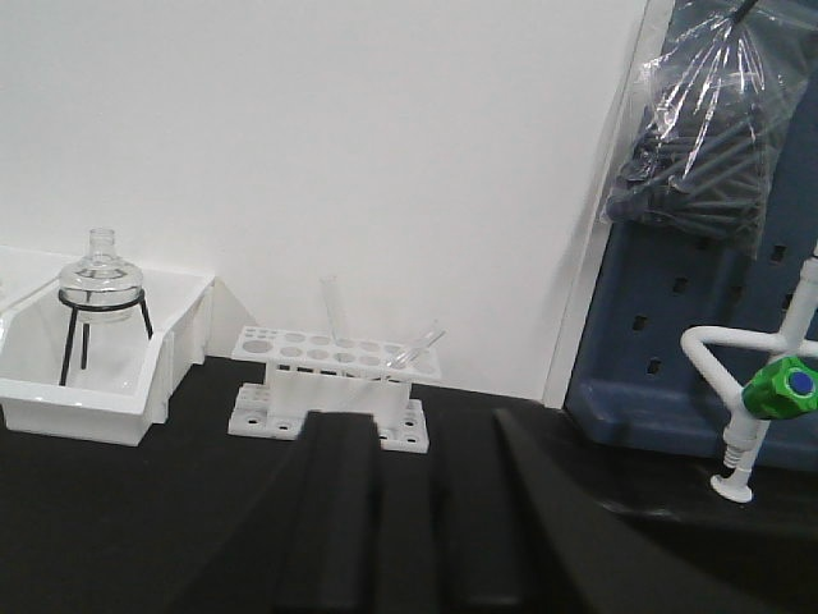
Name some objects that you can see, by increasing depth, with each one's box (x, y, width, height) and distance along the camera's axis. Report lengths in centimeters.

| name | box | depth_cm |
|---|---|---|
| clear plastic bag | [603, 0, 215, 256] | 67.0 |
| white plastic tray | [0, 270, 213, 175] | 67.7 |
| white test tube rack | [229, 326, 212, 127] | 69.9 |
| clear plastic tube | [386, 321, 60, 47] | 71.1 |
| clear plastic tube | [321, 275, 27, 68] | 82.1 |
| dark blue plastic panel | [566, 77, 252, 394] | 82.8 |

